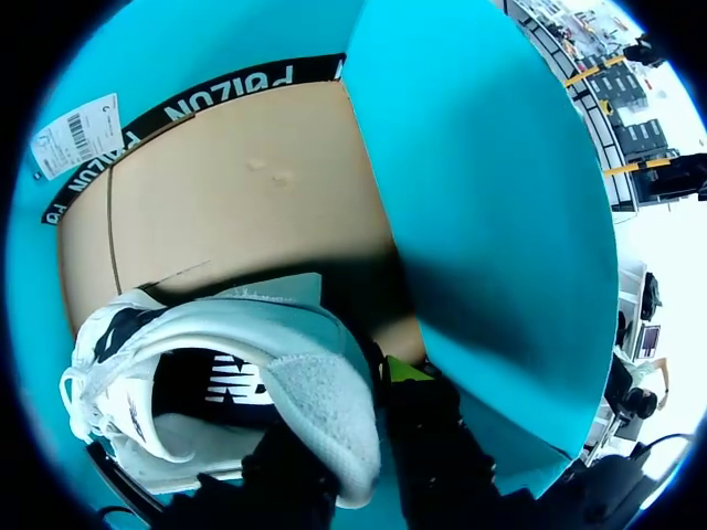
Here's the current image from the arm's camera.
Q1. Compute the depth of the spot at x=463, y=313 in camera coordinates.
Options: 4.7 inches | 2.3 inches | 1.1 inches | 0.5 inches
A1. 4.7 inches

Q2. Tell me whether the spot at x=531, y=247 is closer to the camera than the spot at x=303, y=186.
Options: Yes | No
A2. Yes

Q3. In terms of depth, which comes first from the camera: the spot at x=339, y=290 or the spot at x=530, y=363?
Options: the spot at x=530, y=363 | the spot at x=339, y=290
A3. the spot at x=530, y=363

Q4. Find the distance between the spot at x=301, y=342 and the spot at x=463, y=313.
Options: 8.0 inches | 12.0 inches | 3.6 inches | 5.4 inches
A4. 3.6 inches

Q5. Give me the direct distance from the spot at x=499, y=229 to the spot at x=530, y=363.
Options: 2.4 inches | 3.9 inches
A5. 2.4 inches

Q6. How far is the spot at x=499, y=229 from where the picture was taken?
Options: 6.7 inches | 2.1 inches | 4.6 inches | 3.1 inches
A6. 3.1 inches

